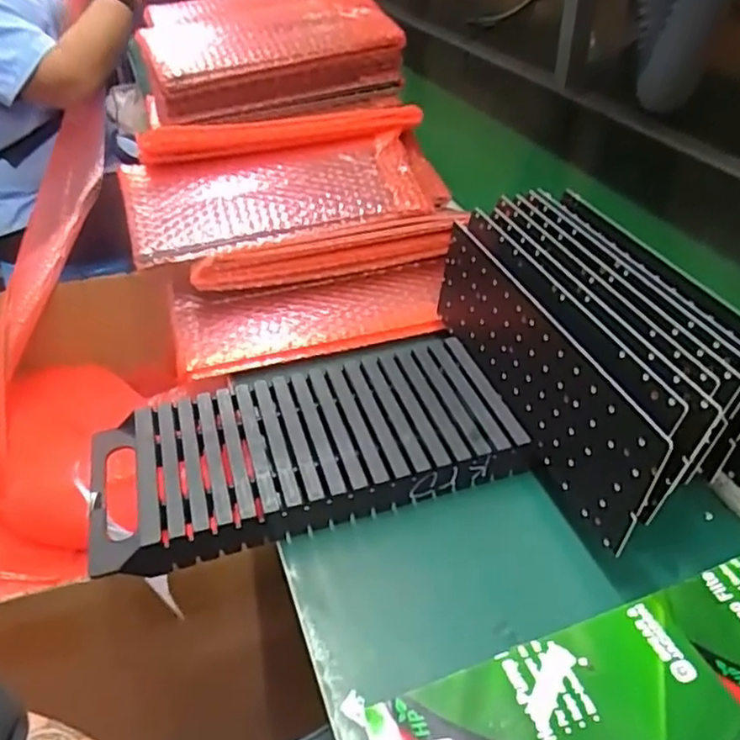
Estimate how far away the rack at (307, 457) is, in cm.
49.4
